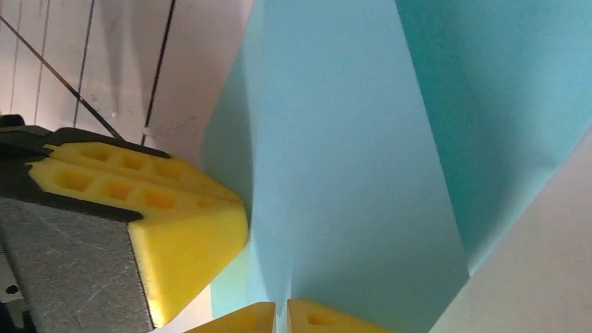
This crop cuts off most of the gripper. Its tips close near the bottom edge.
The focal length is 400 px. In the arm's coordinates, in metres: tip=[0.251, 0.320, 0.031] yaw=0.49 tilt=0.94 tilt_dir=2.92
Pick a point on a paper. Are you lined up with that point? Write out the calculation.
Paper: at (352, 132)
Where the gripper would land if it went straight down: (333, 306)
Error right in the image ≈ 0.015 m
Error up in the image ≈ 0.044 m
Image right, in the arm's axes = (cos(yaw), sin(yaw)) = (cos(0.49), sin(0.49)) = (0.882, 0.471)
Image up, in the arm's axes = (-sin(yaw), cos(yaw)) = (-0.471, 0.882)
Move = error right × image right + error up × image up = 0.015 × (0.882, 0.471) + 0.044 × (-0.471, 0.882) = (-0.007, 0.046) m
Goal = tip + move = (0.251, 0.320) + (-0.007, 0.046) = (0.244, 0.366) m
Distance to move = √((-0.007)² + 0.046²) = 0.047 m
Lined up (within 0.02 m)? 0.047 ≥ 0.02, so no
